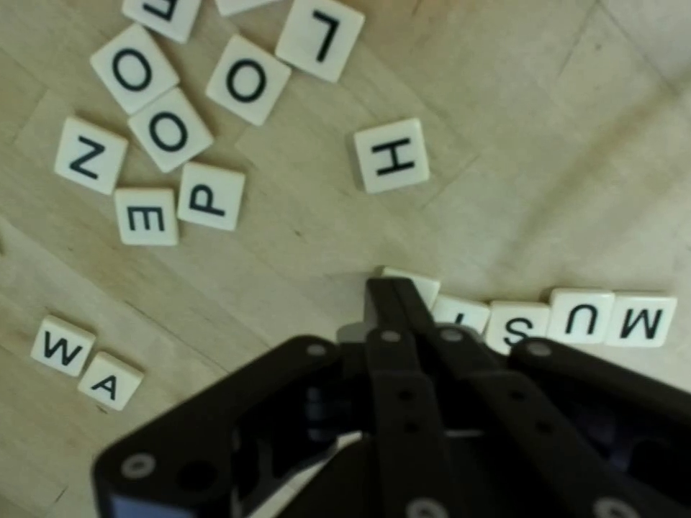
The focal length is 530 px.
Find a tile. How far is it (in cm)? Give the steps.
Location: (250, 74)
Endpoints: (218, 63), (277, 98)
Size in pixels = √((277 - 218)² + (98 - 63)²) = 69 px
True size ≈ 1.9 cm
Distance = focal length × true size / size in pixels = 530 × 1.9 / 69 = 14.6 cm
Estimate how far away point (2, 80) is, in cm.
15.6
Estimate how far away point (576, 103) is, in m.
0.148
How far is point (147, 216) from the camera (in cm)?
16.7
